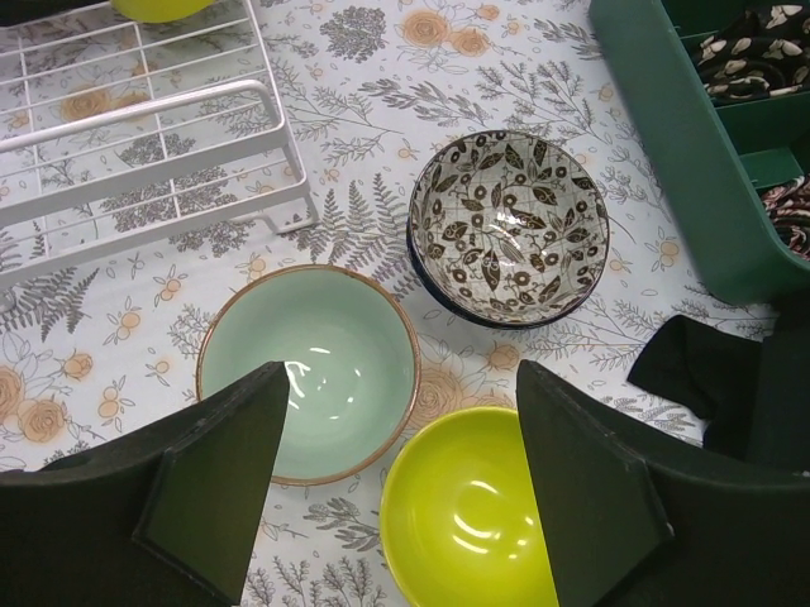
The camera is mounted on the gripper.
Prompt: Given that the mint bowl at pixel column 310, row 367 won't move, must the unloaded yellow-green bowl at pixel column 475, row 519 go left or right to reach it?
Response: left

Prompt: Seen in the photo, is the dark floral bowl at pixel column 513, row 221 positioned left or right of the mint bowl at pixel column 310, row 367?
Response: right

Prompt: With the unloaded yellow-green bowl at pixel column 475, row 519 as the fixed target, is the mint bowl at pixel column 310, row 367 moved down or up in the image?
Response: down

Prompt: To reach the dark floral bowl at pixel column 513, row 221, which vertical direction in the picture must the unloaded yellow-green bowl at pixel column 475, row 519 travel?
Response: up

